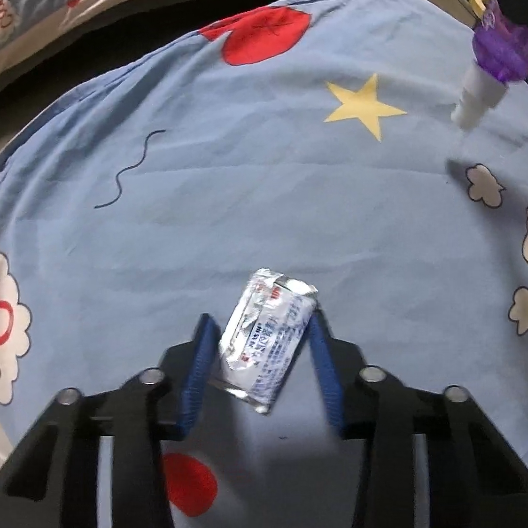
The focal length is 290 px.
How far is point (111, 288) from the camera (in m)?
0.132
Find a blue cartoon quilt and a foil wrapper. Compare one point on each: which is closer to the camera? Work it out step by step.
Blue cartoon quilt: at (291, 137), depth ≈ 15.1 cm
Foil wrapper: at (262, 337), depth ≈ 11.5 cm
Comparison: 11.5 < 15.1
Answer: foil wrapper
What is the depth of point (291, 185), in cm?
14.4
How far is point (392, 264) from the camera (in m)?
0.129
